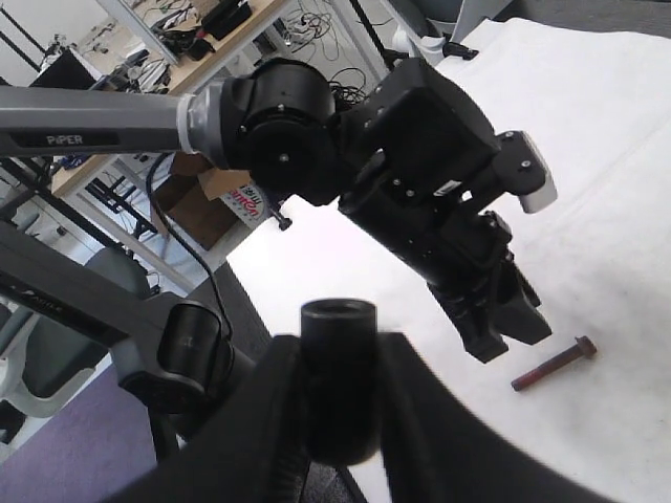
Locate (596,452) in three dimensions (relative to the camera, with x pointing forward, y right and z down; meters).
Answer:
(0.381, 0.191, 0.165)

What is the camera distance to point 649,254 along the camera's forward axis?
45.6cm

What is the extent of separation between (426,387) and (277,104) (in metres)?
0.243

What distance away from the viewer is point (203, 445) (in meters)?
0.074

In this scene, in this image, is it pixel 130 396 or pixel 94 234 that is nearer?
pixel 130 396

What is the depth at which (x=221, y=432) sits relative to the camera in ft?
0.254

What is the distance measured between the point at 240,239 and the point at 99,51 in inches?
72.70

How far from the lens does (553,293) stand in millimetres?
483

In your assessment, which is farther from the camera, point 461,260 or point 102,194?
point 102,194

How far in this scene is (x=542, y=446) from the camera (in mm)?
403

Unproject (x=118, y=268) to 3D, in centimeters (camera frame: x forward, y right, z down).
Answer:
(178.5, -75.3, 14.3)

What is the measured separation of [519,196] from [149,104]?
0.827 ft

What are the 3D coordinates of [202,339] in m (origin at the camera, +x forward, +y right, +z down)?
(0.500, -0.130, 0.108)

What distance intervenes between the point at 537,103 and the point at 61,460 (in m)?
0.821

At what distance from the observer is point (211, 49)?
69.72 inches

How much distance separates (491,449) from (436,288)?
1.029 feet

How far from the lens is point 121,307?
1.524 ft

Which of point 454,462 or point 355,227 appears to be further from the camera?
point 355,227

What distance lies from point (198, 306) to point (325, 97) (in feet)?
0.932

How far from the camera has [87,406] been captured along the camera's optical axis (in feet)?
2.594

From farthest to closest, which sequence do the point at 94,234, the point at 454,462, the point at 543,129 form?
1. the point at 94,234
2. the point at 543,129
3. the point at 454,462

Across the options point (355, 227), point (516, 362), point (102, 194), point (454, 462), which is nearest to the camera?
point (454, 462)

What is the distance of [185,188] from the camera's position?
7.712 ft
